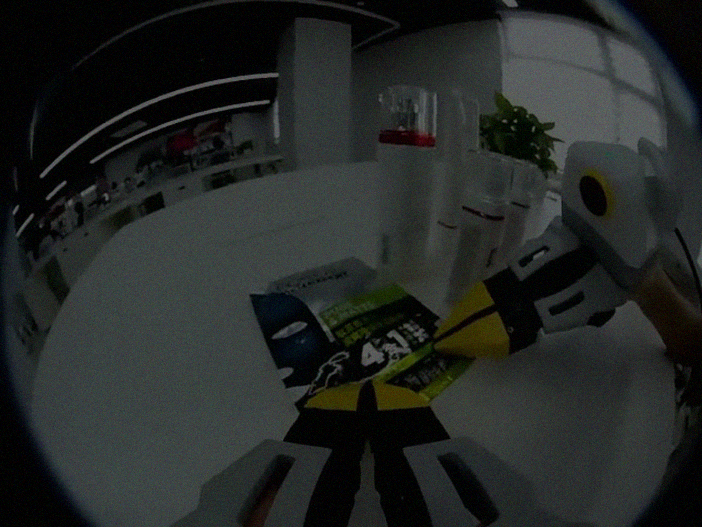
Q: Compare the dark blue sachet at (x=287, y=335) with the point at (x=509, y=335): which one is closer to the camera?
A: the point at (x=509, y=335)
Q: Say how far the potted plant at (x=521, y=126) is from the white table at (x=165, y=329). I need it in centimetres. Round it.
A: 101 centimeters
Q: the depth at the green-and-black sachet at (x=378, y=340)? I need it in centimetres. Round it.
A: 15 centimeters
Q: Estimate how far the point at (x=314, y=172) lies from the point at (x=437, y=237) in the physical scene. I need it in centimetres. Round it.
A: 62 centimeters
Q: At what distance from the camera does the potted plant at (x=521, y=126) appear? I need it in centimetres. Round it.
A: 54 centimeters
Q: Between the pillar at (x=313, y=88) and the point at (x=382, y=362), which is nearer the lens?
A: the point at (x=382, y=362)
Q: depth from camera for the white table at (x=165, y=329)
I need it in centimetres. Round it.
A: 15 centimeters
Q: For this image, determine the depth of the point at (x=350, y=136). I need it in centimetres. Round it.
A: 248 centimeters
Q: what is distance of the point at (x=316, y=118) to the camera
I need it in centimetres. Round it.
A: 214 centimeters
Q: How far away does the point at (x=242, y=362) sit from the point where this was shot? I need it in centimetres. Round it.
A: 13 centimeters
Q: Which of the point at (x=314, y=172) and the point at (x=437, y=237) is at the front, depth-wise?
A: the point at (x=437, y=237)
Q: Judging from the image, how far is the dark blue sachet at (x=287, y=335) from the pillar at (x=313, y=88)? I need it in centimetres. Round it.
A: 282 centimeters
